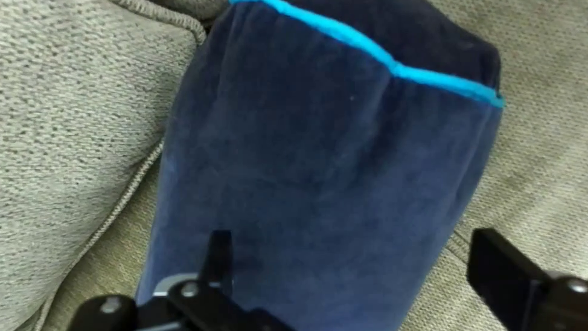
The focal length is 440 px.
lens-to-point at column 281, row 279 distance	16.0 centimeters
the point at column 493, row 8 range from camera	29.7 centimeters
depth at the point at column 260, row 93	16.2 centimeters
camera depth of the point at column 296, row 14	16.2 centimeters
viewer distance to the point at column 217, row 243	14.1 centimeters
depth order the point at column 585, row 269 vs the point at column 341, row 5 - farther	the point at column 585, row 269
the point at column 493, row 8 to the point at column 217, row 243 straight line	25.1 centimeters
